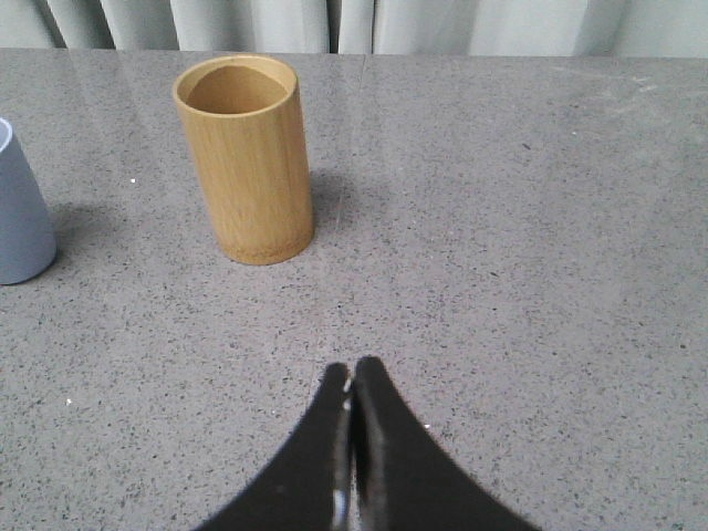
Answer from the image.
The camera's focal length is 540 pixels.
> Going by depth from the camera, is the spot at pixel (448, 148) the nearer one relative to the spot at pixel (375, 417)?
Nope
> Let me know the depth of the spot at pixel (563, 501). Tell me briefly.
The spot at pixel (563, 501) sits 286 millimetres from the camera.
> The spot at pixel (689, 315) further away than the spot at pixel (108, 502)?
Yep
> Please tell me the depth of the spot at pixel (439, 206) as seen from the camera. Answer in a sentence.
From the look of it, the spot at pixel (439, 206) is 458 millimetres from the camera.
